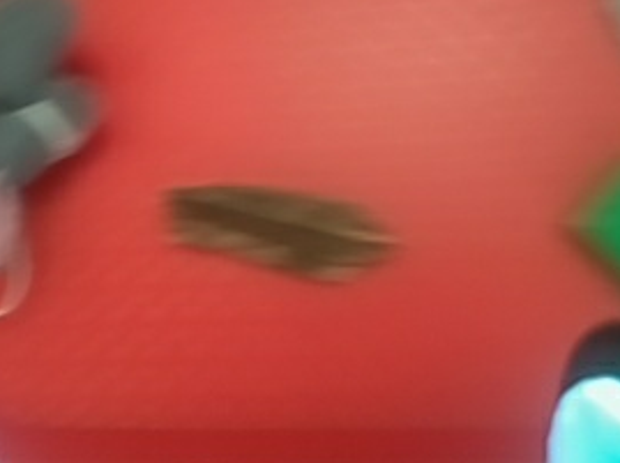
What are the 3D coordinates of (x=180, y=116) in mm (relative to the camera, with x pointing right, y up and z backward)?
(-41, 36, -238)

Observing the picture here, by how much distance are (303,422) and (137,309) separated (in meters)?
0.062

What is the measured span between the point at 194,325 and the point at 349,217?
0.059 m

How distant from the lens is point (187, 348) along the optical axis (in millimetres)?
240

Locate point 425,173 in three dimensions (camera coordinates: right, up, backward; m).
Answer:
(0.035, 0.017, -0.232)

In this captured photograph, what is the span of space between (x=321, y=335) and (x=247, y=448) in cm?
4.1

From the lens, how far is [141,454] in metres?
0.238

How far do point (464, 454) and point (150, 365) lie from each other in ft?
0.324

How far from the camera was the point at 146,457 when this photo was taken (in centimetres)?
23.8

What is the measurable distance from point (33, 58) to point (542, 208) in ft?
0.509

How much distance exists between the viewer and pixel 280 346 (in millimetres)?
238

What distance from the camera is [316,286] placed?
236mm

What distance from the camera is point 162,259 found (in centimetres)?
24.0

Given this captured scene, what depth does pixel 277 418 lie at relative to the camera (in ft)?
0.784

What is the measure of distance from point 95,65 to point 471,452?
0.166 meters

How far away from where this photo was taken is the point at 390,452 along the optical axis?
23.1 cm

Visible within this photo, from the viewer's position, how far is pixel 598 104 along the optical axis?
22.7cm

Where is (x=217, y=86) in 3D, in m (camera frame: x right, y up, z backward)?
(-0.029, 0.046, -0.237)
